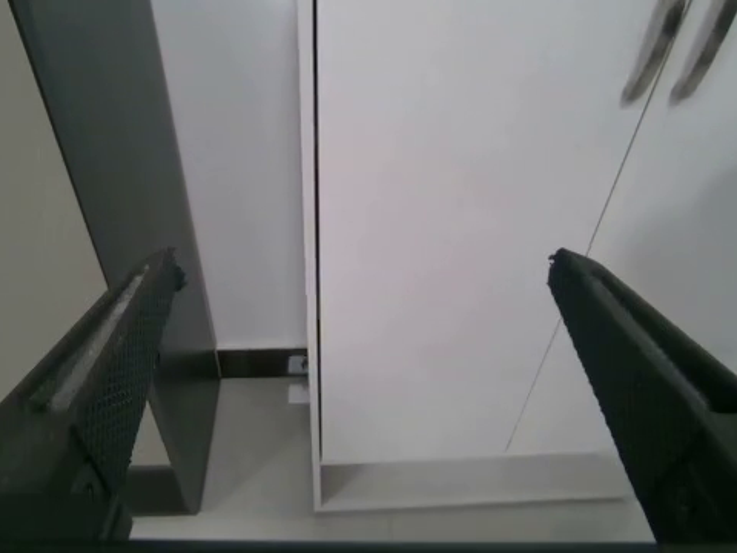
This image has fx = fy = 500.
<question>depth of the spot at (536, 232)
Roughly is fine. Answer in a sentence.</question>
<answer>The z-distance from the camera to the spot at (536, 232) is 404 millimetres.</answer>
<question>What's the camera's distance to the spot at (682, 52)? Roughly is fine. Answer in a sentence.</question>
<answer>The spot at (682, 52) has a depth from the camera of 348 millimetres.</answer>
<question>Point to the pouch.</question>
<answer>I can't spot any pouch.</answer>
